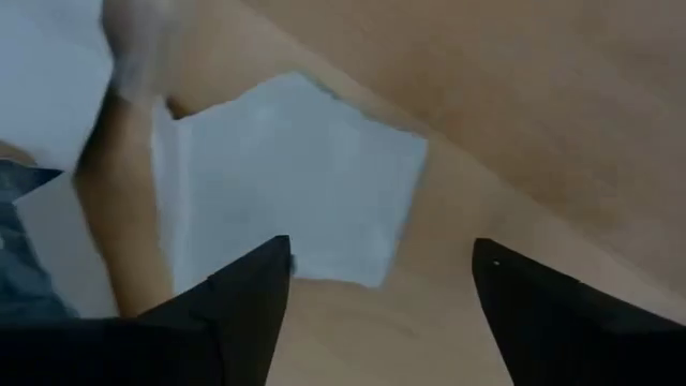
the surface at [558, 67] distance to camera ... 98mm
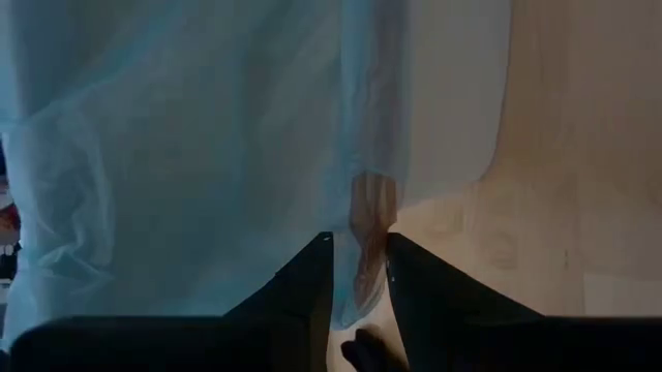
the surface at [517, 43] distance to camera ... 243mm
